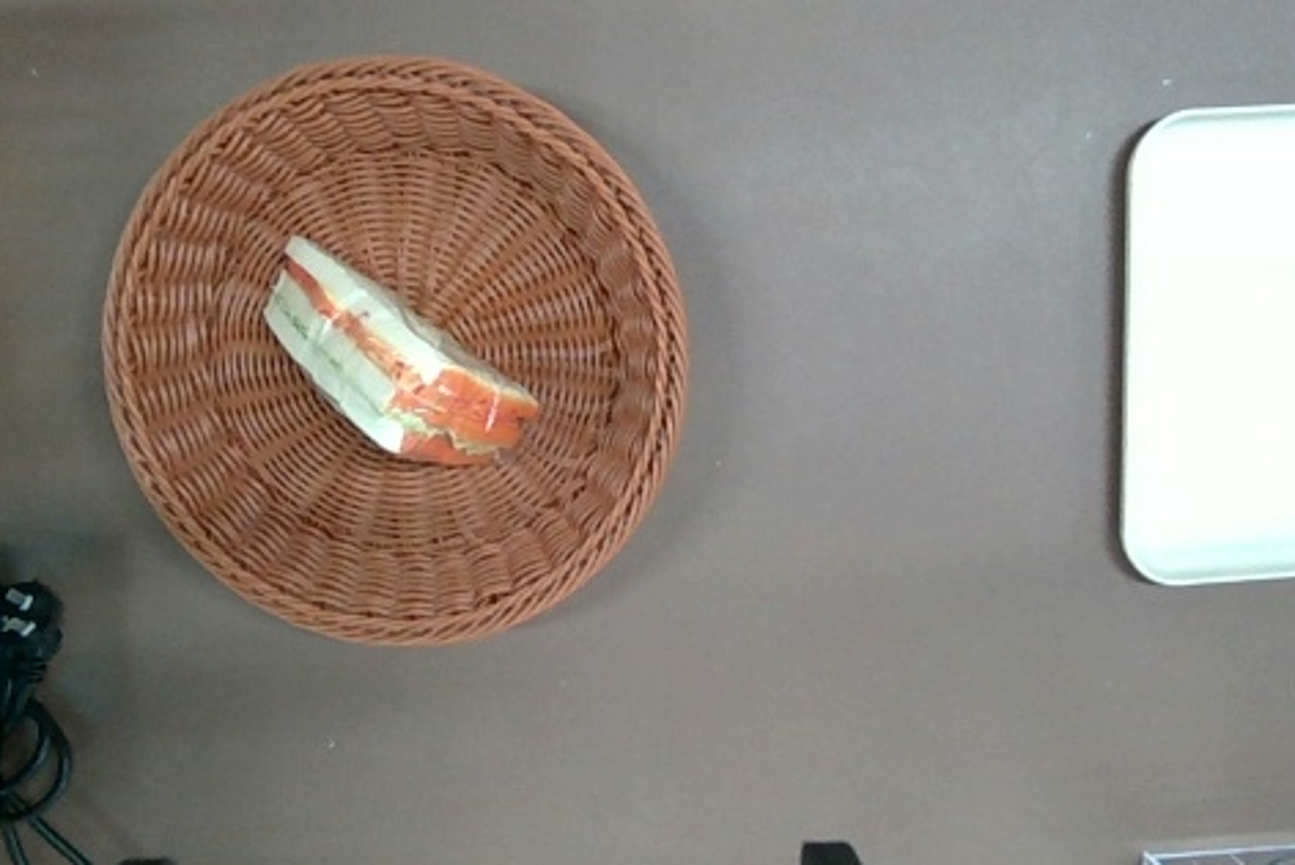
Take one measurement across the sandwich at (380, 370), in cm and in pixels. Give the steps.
True span ≈ 5.6 cm
Edges: (347, 418), (418, 317)
Span in the image = √((418 − 347)² + (418 − 317)²) = 123 px
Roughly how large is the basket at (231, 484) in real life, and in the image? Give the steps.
True span ≈ 29.3 cm
Edges: (102, 351), (687, 351)
Span in the image = 687 − 102 = 585 px
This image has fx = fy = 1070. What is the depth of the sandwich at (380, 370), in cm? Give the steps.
Distance = focal length × true span ÷ span in the image = 1070 × 5.6 ÷ 123 = 48.7 cm
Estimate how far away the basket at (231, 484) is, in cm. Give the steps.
Distance = focal length × true span ÷ span in the image = 1070 × 29.3 ÷ 585 = 53.6 cm
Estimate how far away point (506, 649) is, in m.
0.619
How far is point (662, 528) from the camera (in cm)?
60.8
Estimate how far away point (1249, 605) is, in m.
0.627
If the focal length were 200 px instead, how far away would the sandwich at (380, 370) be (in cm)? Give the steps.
Distance = focal length × true span ÷ span in the image = 200 × 5.6 ÷ 123 = 9.1 cm
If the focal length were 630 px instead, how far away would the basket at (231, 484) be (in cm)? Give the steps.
Distance = focal length × true span ÷ span in the image = 630 × 29.3 ÷ 585 = 31.6 cm
